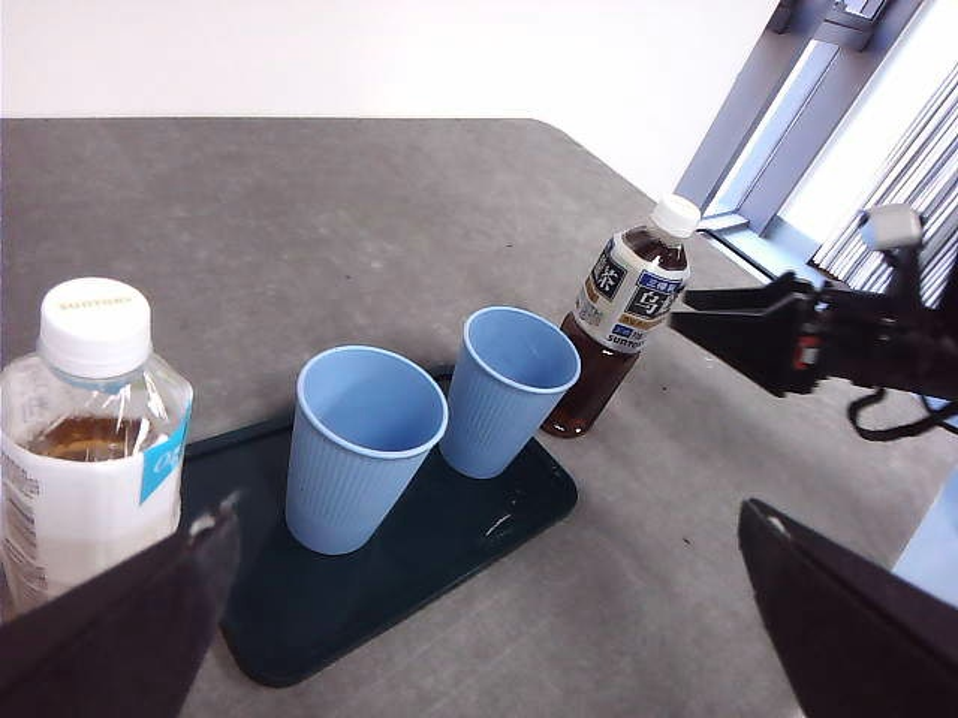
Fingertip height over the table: 27.5 cm
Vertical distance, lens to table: 37.0 cm
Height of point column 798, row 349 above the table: 17.9 cm
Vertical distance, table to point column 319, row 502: 5.5 cm
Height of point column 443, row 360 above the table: 0.0 cm
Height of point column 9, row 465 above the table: 16.0 cm
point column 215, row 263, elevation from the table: 0.0 cm
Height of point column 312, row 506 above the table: 4.8 cm
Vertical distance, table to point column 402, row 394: 9.4 cm
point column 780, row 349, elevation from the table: 17.2 cm
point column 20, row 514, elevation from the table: 13.7 cm
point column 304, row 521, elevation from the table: 2.9 cm
